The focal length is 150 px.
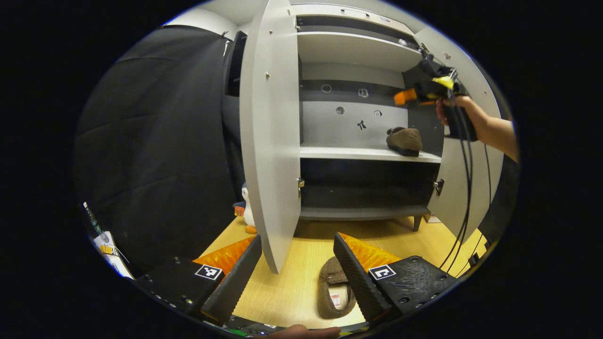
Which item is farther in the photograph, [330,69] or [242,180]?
[242,180]

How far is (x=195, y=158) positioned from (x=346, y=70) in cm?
88.2

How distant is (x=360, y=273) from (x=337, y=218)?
0.314m

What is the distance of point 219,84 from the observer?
0.707 metres

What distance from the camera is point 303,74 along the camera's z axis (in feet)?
1.789

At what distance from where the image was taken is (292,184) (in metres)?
0.301

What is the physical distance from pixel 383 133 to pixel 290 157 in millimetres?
515

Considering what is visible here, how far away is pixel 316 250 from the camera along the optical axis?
0.380 m

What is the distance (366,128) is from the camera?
1.924ft

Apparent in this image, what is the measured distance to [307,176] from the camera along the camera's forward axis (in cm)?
62.6

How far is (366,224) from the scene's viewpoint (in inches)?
18.81

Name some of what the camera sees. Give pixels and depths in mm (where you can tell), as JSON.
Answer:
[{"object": "bottom shelf", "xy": [358, 213], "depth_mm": 383}, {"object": "plush penguin", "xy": [246, 214], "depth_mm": 479}, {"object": "wooden floor", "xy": [287, 286]}]

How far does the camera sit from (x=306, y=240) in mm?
425

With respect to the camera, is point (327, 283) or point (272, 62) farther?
point (327, 283)

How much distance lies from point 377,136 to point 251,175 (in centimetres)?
61.9

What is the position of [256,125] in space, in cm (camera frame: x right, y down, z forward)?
(-4.1, -4.8, 13.1)

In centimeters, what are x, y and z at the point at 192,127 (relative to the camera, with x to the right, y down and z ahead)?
(-56.3, -25.6, 60.5)

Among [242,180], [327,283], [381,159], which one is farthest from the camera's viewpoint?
[242,180]
